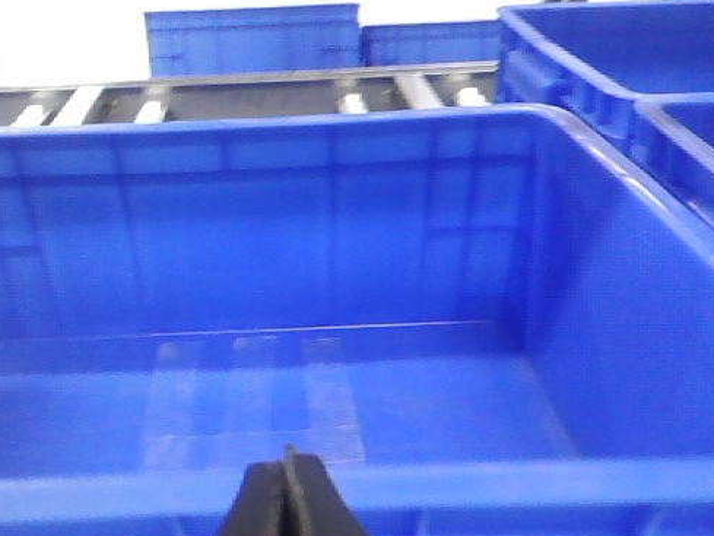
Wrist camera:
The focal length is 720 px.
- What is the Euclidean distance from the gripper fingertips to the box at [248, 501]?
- ~22 millimetres.
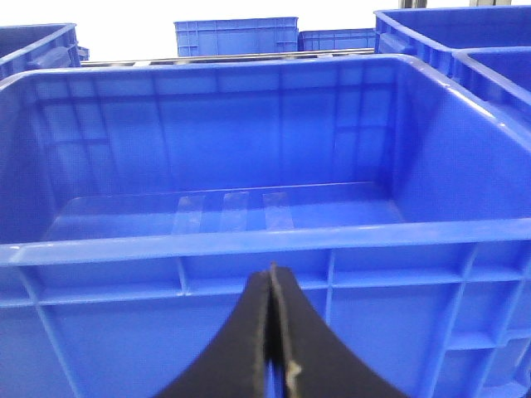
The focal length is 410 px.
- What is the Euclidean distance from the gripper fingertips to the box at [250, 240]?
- ~61 millimetres.
